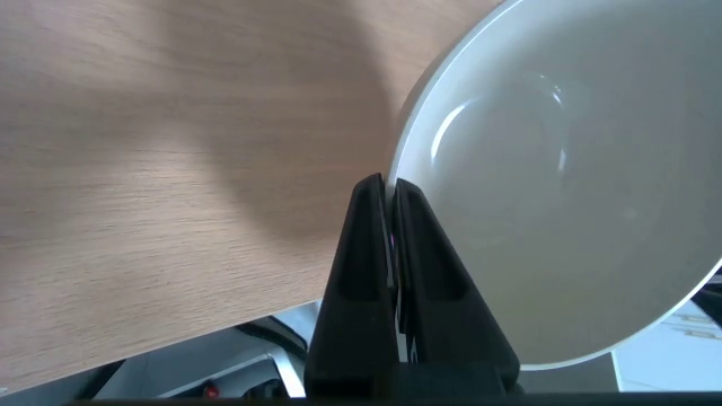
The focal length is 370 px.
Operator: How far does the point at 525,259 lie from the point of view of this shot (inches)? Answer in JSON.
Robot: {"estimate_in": 7.0}
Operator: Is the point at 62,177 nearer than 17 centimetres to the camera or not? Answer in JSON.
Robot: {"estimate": true}
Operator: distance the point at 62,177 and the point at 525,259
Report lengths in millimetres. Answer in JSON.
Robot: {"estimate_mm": 181}
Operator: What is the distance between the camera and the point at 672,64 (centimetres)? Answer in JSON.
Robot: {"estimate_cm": 13.7}
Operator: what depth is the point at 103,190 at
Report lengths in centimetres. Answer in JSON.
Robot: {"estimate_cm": 10.4}
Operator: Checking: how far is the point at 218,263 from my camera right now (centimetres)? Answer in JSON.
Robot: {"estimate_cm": 12.4}
